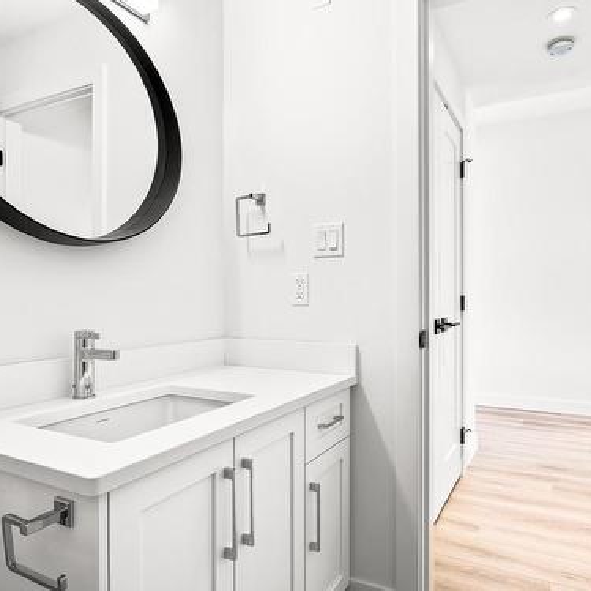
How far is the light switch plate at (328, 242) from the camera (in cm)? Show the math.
Opposite edges: (329, 222), (329, 258)
Real size ≈ 12.3 cm
Apparent size = 258 - 222 = 36 px
Focal length ≈ 480 px
Distance = focal length · real size / apparent size = 480 · 12.3 / 36 = 164.0 cm
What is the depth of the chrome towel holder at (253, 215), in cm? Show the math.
Opposite edges: (253, 192), (253, 237)
Real size ≈ 16.8 cm
Apparent size = 237 - 192 = 45 px
Distance = focal length · real size / apparent size = 480 · 16.8 / 45 = 179.2 cm
